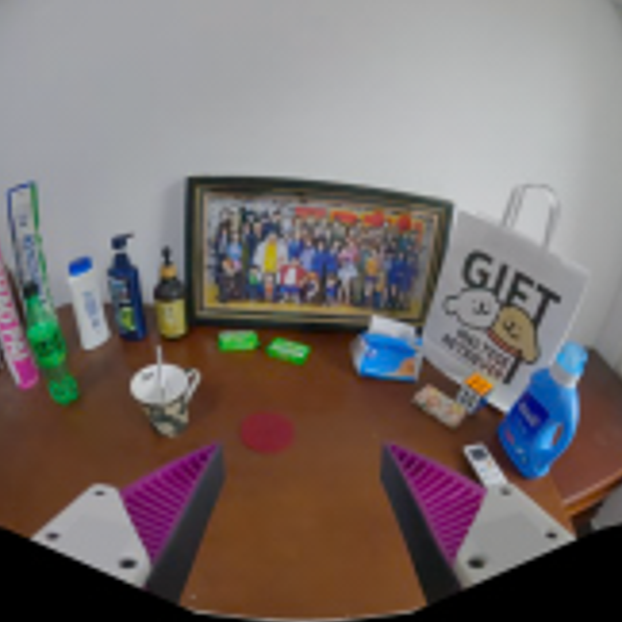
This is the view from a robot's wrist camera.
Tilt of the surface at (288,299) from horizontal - 80°
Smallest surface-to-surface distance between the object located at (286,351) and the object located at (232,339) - 1.0 inches
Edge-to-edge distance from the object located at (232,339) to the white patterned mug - 3.8 inches
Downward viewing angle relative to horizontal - 30°
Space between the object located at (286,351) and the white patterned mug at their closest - 6.4 inches
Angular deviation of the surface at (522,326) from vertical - 3°
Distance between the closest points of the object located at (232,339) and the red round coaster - 7.3 inches
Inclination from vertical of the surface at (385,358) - 19°
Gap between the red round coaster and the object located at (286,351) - 5.8 inches
